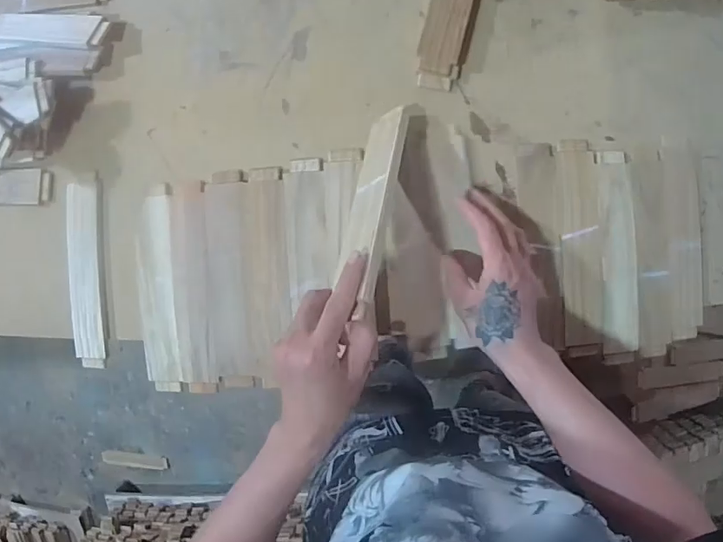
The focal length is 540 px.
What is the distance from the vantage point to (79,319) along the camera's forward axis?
595 mm

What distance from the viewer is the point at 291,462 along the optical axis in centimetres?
42.8

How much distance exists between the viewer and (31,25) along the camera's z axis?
569 millimetres

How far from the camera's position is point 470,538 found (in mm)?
315

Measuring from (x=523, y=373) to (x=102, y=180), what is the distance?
522 mm

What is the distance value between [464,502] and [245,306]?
32.7 centimetres

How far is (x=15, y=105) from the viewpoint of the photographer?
1.719ft

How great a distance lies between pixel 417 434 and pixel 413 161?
0.296 meters

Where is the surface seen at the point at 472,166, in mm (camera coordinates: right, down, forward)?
(119, -112, 559)

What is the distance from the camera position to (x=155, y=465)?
1.488 meters

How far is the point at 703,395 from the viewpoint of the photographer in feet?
3.374

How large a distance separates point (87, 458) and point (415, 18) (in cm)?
161.6

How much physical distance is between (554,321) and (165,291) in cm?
44.1

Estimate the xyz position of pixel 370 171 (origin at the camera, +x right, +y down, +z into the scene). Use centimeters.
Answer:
(0.9, -10.1, 53.4)

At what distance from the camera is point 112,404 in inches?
58.05

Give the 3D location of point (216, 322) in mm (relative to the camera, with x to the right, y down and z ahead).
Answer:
(-163, 59, 585)

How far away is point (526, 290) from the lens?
48.2cm

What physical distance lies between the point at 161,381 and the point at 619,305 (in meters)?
0.535
